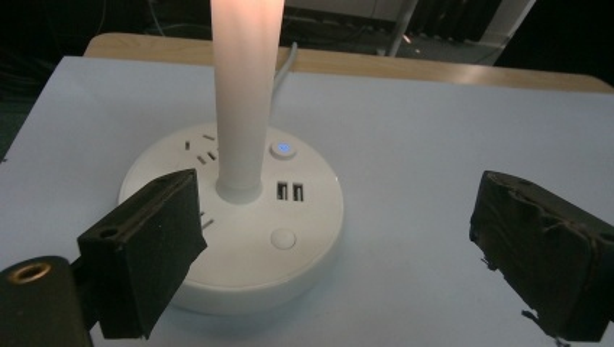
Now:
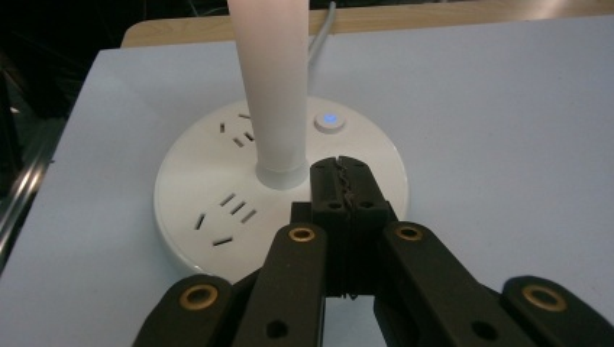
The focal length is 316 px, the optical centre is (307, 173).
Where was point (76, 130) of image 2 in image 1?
[33, 132]
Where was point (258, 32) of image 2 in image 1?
[235, 79]
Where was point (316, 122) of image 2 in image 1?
[271, 149]
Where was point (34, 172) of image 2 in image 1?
out of view
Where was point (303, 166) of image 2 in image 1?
[257, 186]
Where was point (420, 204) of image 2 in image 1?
[354, 227]
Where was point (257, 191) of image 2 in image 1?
[215, 203]
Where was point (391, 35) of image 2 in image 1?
[343, 80]
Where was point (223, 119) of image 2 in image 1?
[189, 138]
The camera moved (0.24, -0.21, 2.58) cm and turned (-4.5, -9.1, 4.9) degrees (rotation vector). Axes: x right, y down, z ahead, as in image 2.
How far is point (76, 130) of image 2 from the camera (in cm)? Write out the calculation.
Match in image 1: (33, 132)
Lens distortion: small
Corrected for the turn = (33, 132) rotated by (4.5, 9.1, -4.9) degrees = (106, 132)
Parallax in x = 106 - 76 = 30 px
Pixels from centre = 106 - 307 = -201 px
Depth = (focal length * move right - pixels from centre * move ahead) / parallax = (316 * 0.24 - (-201) * 2.58) / 30 = (75.84 - (-518.58)) / 30 = 594.42 / 30 = 19.8 cm
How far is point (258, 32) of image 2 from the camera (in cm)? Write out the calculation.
Match in image 1: (235, 79)
Lens distortion: small
Corrected for the turn = (235, 79) rotated by (4.5, 9.1, -4.9) degrees = (276, 58)
Parallax in y = 58 - 32 = 26 px
Pixels from centre = 58 - 173 = -115 px
Depth = (focal length * move down - pixels from centre * move ahead) / parallax = (316 * (-0.21) - (-115) * 2.58) / 26 = (-66.36 - (-296.7)) / 26 = 230.34 / 26 = 8.9 cm
